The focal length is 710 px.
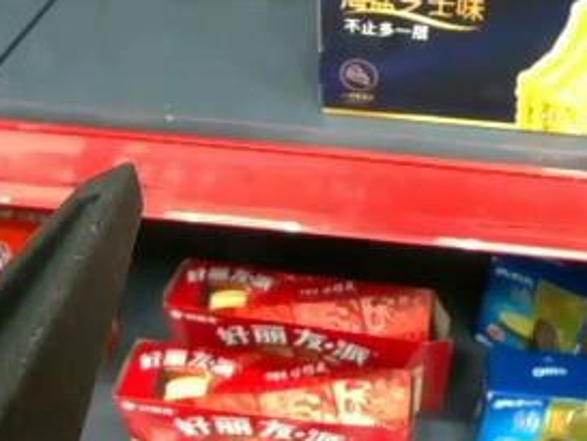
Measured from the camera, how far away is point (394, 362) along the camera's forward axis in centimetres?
50.3

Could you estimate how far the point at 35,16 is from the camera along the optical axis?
0.361m

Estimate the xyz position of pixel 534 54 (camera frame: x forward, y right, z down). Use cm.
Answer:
(24.9, 8.8, -6.0)

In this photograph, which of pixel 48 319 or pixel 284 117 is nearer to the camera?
pixel 48 319

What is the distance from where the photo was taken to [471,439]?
1.779 feet

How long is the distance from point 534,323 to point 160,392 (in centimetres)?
29.8

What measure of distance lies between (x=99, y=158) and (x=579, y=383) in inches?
13.32

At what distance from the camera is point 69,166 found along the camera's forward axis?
30.2 centimetres

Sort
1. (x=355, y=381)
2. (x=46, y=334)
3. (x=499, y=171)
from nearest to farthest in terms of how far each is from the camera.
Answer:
(x=46, y=334) → (x=499, y=171) → (x=355, y=381)

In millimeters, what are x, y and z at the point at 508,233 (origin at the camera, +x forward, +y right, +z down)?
(268, 84, 5)

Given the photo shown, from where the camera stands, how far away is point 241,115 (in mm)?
290

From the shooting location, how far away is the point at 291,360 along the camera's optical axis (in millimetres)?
508

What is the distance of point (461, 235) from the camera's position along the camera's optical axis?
272mm

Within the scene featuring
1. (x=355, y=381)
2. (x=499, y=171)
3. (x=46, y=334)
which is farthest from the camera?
(x=355, y=381)

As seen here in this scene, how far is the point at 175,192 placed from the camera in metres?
0.294

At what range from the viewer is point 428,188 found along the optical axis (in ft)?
0.882

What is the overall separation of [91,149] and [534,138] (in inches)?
6.97

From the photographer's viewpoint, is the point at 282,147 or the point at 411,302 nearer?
the point at 282,147

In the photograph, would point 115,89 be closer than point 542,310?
Yes

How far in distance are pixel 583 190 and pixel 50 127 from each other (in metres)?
0.214

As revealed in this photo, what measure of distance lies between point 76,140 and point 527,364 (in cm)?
32.5

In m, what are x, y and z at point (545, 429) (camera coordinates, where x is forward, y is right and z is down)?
(0.474, 0.174, 0.144)

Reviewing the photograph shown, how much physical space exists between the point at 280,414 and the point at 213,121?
26.0 cm
